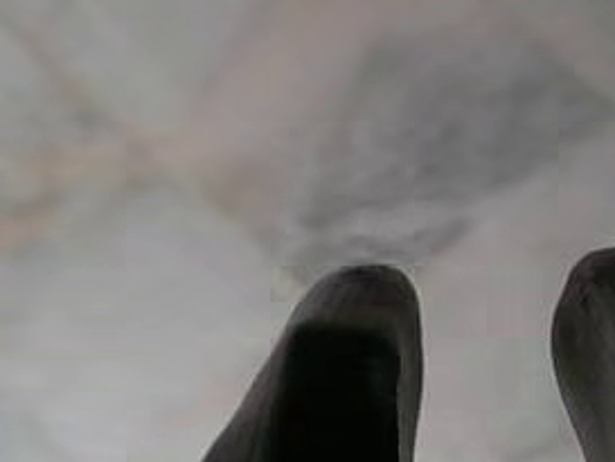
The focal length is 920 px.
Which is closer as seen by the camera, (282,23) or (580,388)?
(580,388)

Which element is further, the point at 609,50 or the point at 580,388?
the point at 609,50

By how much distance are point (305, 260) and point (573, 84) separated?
0.761 feet

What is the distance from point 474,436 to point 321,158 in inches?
9.03

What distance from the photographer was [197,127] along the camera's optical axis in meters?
0.718

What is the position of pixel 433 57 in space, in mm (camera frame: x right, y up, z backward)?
(92, 124, -655)

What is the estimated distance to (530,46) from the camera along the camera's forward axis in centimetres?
63.4

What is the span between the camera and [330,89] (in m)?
0.680

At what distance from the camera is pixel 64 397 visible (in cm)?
77.6

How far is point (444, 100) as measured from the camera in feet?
2.141

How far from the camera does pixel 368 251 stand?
0.669 metres

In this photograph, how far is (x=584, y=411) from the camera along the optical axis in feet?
0.297

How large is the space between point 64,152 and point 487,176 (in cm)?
34.6

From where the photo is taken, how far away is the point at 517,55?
2.088 ft

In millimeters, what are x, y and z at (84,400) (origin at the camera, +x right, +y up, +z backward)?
(-177, -137, -770)

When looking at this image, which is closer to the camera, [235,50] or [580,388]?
[580,388]

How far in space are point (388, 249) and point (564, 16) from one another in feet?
0.678

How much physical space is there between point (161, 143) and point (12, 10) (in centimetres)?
18.7

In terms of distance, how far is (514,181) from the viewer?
25.08 inches

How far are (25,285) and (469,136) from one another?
0.386 m

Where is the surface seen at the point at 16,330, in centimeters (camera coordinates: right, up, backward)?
(-23.6, -8.2, -79.0)
